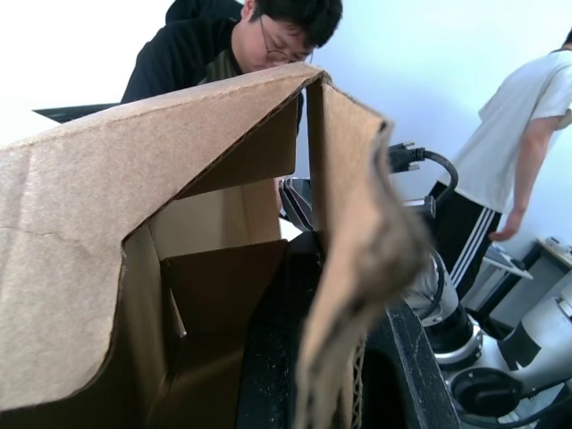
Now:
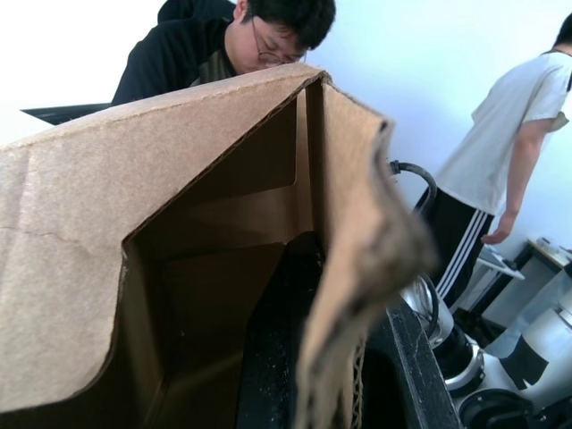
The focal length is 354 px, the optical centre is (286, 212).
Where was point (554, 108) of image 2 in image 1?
[562, 106]
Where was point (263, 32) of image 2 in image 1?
[271, 30]
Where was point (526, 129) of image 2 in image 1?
[534, 126]
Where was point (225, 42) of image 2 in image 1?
[232, 41]
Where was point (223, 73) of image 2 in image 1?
[230, 72]
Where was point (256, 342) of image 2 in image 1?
on the gripper
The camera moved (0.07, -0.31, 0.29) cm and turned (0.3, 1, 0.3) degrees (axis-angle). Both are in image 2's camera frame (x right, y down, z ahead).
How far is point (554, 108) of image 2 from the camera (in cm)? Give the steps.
In image 1: (562, 106)
Lens distortion: small
Without the rotation = (562, 106) rotated by (-0.3, -1, -0.3) degrees = (551, 108)
Parallax in x = 551 − 554 = -3 px, too small to triangulate
Depth ≈ 110.5 cm
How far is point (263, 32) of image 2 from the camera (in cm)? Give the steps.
In image 1: (271, 30)
Lens distortion: small
Without the rotation = (271, 30) rotated by (-0.3, -1, -0.3) degrees = (264, 32)
Parallax in x = 264 − 263 = 1 px, too small to triangulate
Depth ≈ 80.9 cm
